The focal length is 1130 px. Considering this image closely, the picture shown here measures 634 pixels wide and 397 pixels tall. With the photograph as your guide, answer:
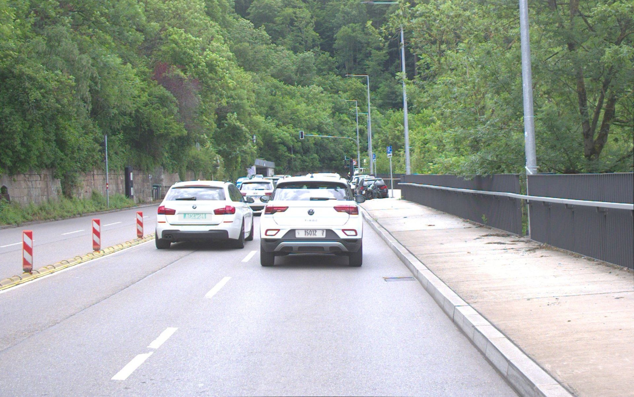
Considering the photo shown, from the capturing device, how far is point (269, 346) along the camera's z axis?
10614 millimetres

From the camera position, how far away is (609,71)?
25.0 m

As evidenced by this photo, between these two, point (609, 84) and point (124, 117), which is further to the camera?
point (124, 117)

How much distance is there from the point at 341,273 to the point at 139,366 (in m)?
9.32

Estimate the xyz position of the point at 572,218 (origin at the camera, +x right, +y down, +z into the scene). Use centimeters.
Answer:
(443, 41, 1946)

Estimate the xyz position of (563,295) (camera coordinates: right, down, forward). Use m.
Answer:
(2.90, 1.16, 13.19)

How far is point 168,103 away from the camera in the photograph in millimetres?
64953

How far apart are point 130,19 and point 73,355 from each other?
47.4 meters

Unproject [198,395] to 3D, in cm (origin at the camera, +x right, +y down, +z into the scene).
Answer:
(-85, 146, 825)

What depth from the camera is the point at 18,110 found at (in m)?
40.4

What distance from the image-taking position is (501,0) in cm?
2817

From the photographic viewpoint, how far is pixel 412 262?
20.4 metres

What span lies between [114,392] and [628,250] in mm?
9377

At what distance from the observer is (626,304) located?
11.8 meters

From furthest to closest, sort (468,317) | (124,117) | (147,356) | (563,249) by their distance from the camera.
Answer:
(124,117)
(563,249)
(468,317)
(147,356)

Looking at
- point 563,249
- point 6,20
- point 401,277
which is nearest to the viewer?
point 401,277

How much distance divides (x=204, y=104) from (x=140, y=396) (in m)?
63.5

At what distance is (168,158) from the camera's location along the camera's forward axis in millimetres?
76025

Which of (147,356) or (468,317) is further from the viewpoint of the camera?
(468,317)

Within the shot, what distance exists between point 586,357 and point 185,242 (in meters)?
15.8

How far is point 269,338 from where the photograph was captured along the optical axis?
11.1 m

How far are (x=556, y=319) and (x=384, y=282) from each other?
6.09 metres

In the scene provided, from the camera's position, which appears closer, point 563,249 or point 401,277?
point 401,277
